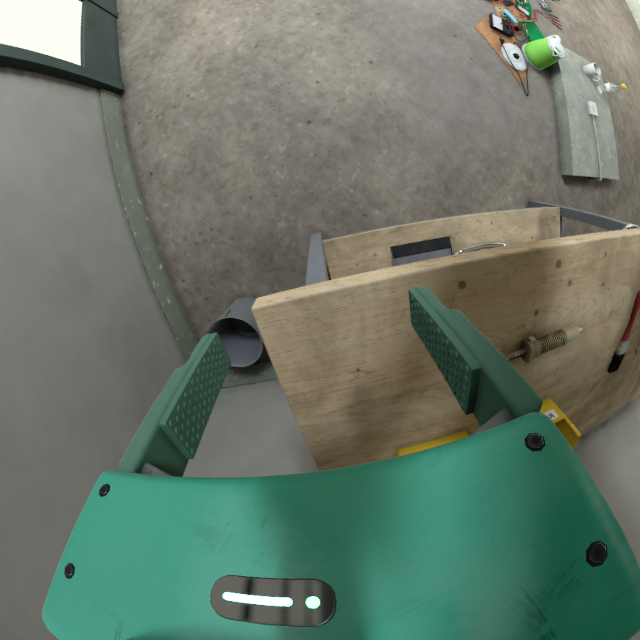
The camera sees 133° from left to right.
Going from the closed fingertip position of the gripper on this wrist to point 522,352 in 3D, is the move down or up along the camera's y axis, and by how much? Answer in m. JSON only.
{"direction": "down", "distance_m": 0.047}

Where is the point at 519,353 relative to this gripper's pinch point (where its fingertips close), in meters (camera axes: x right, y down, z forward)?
(0.319, 0.048, 0.208)

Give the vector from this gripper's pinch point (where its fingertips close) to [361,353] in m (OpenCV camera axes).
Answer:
(0.060, 0.040, 0.222)

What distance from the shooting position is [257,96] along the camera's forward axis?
34.46 inches

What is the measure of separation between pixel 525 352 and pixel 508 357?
0.036 meters

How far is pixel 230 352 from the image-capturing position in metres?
1.201

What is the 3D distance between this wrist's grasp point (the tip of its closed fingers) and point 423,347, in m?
0.268

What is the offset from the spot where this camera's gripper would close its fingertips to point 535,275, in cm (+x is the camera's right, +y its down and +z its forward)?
(32.3, -7.1, 17.1)

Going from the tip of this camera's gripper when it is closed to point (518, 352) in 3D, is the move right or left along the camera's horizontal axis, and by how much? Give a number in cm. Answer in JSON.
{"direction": "right", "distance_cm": 31.7}

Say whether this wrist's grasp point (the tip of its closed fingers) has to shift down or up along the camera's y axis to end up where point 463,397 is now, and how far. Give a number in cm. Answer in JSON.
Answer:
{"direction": "down", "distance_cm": 2.1}

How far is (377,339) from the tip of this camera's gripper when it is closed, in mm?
228

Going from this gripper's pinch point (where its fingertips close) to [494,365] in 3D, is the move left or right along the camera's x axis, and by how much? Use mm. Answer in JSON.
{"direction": "right", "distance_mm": 56}

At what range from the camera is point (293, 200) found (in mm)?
1095

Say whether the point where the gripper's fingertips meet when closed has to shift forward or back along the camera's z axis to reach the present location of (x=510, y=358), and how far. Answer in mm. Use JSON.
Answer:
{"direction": "forward", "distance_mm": 212}

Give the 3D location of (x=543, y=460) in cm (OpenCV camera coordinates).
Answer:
(3.8, 2.4, 3.1)

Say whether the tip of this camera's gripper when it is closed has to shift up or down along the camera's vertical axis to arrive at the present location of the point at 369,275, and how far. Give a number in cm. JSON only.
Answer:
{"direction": "up", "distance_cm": 6.1}

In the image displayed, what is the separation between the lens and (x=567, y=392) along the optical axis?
1.433 ft

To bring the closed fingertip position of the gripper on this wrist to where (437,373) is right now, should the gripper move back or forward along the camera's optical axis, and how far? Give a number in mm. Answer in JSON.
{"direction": "forward", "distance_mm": 242}
